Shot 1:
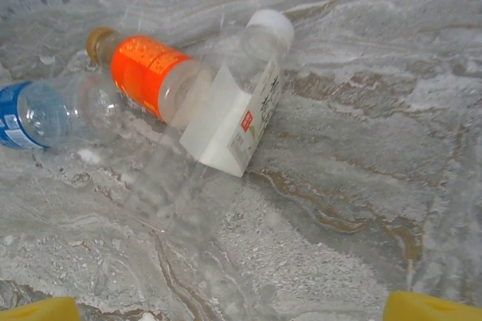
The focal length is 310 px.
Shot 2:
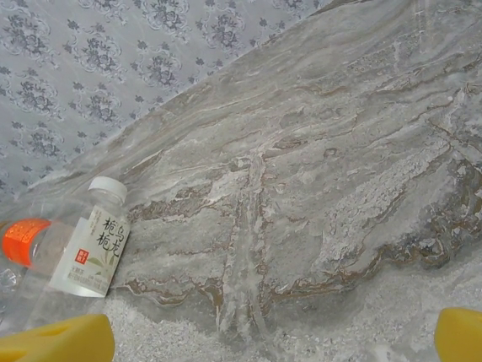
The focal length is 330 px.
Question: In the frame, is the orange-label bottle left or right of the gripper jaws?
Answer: left

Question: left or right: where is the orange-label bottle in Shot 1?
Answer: left

